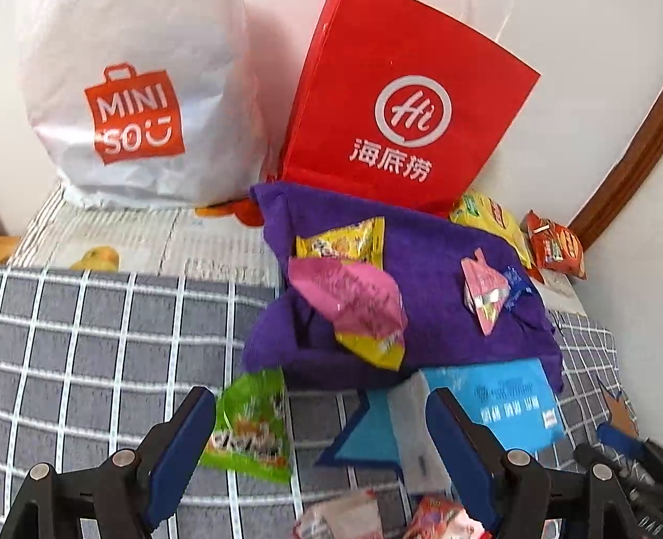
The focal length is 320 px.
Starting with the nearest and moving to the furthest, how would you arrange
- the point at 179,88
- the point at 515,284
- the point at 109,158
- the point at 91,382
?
the point at 91,382 < the point at 179,88 < the point at 109,158 < the point at 515,284

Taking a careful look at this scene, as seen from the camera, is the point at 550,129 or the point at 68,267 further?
the point at 550,129

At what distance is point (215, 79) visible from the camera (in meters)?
0.217

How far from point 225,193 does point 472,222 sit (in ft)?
1.098

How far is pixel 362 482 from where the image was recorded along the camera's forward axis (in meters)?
0.194

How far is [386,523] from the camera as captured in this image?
0.578 feet

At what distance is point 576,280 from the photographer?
63.7 centimetres

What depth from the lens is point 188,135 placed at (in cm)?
24.8

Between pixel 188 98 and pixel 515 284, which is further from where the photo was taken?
pixel 515 284

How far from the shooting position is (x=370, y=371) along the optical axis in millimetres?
227

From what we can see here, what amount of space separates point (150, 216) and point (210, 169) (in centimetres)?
8.4

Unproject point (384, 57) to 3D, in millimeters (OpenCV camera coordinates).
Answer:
(51, -204, 259)

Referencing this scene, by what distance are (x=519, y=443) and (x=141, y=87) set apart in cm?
41.3

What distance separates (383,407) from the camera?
242mm

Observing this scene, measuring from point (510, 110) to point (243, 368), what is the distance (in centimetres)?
37.7

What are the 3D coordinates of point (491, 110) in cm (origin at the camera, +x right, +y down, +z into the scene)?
(17.6, -18.1, 29.8)

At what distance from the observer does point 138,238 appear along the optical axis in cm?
27.6

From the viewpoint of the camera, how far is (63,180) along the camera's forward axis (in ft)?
0.827

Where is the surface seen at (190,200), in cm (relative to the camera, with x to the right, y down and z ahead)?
(-14.8, -7.7, 31.8)

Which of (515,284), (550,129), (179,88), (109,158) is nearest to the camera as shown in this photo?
(179,88)

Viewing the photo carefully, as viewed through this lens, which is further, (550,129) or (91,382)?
(550,129)

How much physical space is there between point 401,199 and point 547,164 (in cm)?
36.7

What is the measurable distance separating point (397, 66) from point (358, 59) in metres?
0.039
